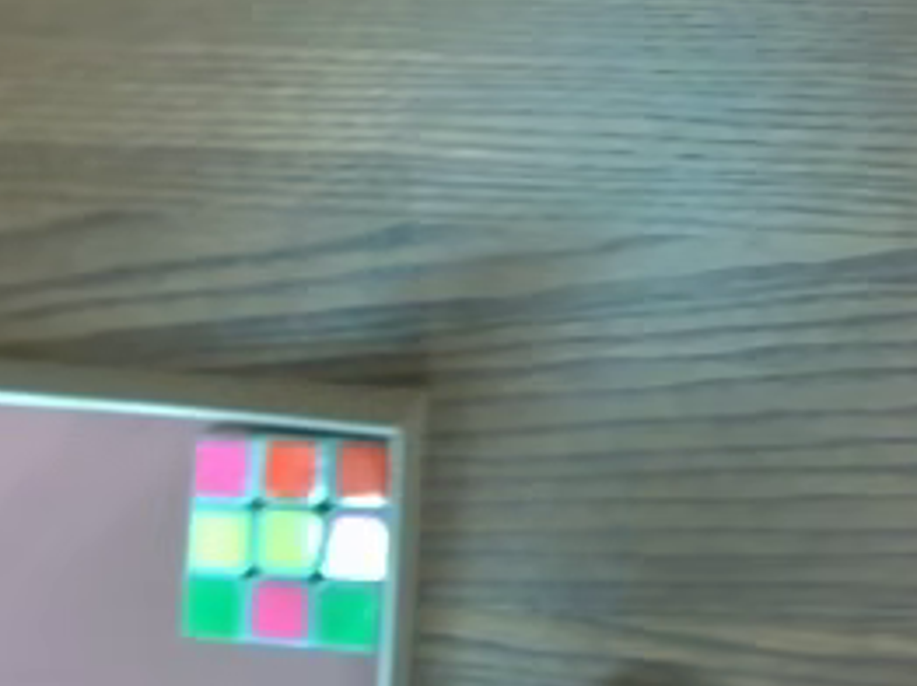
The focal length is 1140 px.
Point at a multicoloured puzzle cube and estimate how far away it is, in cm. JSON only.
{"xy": [292, 491], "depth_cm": 30.5}
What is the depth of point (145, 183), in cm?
37.5
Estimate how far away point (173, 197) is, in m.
0.37
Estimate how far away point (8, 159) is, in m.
0.38
